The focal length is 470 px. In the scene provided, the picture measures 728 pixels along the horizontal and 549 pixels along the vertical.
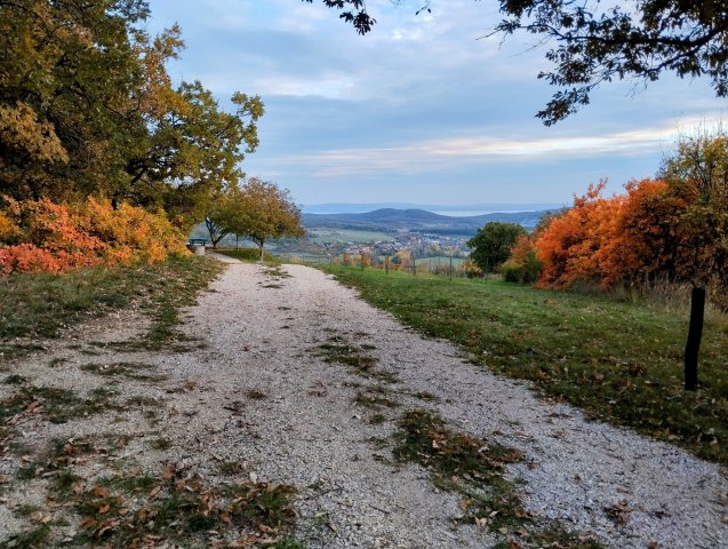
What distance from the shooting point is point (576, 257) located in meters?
18.9

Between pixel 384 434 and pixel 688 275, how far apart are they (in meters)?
14.4

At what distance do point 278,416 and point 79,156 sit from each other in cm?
1030

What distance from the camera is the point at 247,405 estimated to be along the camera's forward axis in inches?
209

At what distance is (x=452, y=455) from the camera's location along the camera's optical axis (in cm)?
437

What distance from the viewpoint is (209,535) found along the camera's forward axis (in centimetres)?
307

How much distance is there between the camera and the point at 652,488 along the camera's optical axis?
3.99 m

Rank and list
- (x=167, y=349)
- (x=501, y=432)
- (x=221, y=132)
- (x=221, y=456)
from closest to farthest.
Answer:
(x=221, y=456)
(x=501, y=432)
(x=167, y=349)
(x=221, y=132)

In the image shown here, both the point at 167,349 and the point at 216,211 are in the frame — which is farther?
the point at 216,211

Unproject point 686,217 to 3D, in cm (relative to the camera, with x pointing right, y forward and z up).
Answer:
(900, 1306, 158)

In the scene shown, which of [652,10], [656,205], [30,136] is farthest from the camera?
[656,205]

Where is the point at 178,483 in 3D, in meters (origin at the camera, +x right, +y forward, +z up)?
(-1.43, 3.61, -1.61)

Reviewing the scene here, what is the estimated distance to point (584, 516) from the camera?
3.57 metres

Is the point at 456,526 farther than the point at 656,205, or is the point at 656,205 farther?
the point at 656,205

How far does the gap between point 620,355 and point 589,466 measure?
4.00m

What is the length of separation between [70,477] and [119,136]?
10.0 m

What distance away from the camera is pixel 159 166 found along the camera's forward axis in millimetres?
17062

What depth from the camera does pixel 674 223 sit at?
578 inches

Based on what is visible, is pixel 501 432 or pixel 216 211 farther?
pixel 216 211

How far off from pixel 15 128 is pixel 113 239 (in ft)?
13.1

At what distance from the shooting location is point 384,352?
796cm

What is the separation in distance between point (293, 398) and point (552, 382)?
11.8 ft

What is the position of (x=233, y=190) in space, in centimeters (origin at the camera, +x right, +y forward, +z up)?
(-538, 1931, 347)
